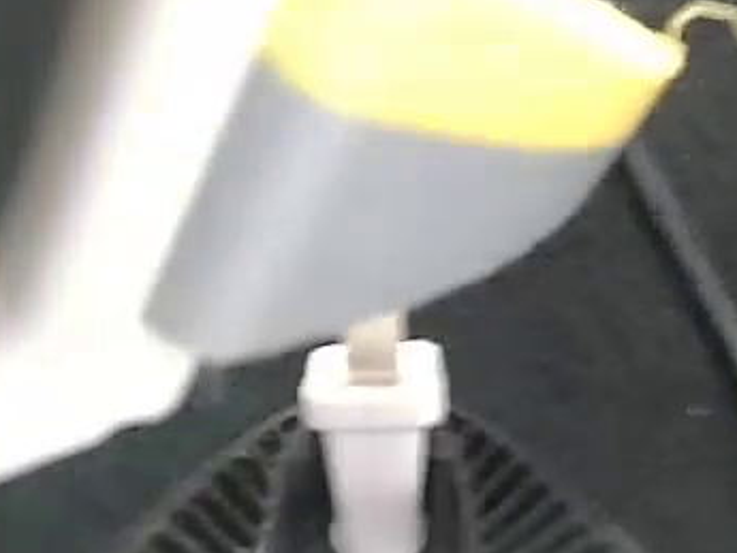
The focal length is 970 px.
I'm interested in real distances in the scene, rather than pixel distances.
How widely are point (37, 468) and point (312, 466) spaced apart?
0.058 m

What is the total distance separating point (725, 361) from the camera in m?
0.154

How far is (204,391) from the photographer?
157 millimetres

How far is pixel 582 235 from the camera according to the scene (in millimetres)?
157

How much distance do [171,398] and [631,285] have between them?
76 millimetres

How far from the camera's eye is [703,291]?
15.6cm

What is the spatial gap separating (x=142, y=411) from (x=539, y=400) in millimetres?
63

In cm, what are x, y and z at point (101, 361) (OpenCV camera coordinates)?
(-4.2, 1.4, 15.8)

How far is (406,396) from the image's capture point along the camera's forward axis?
11.2cm

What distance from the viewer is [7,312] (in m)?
0.158

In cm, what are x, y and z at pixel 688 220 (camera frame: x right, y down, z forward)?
(5.3, -0.9, 15.7)

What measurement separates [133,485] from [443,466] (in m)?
0.060

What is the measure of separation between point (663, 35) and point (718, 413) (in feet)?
0.209

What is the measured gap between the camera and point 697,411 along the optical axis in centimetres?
15.3

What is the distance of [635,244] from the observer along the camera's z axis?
15.7 cm

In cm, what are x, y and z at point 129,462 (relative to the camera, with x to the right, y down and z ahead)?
(-3.8, 2.9, 15.6)

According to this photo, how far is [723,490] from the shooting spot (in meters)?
0.151
